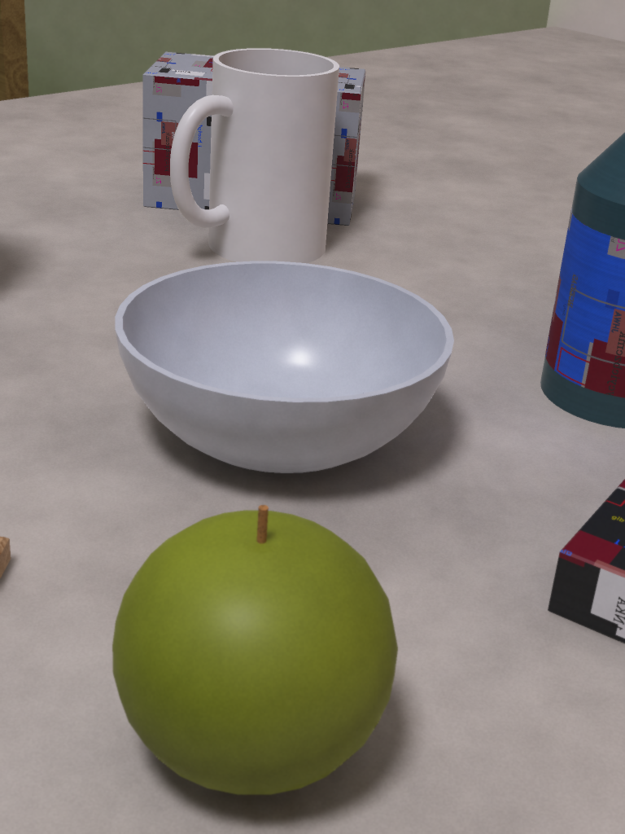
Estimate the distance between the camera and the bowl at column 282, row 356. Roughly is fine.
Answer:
21 inches
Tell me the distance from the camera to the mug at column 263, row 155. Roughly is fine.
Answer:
25 inches
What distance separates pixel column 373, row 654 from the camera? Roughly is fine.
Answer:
12 inches
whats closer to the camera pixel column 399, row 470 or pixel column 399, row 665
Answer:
pixel column 399, row 665
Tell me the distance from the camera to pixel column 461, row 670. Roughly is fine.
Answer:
14 inches
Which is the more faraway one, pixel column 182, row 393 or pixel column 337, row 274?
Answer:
pixel column 337, row 274
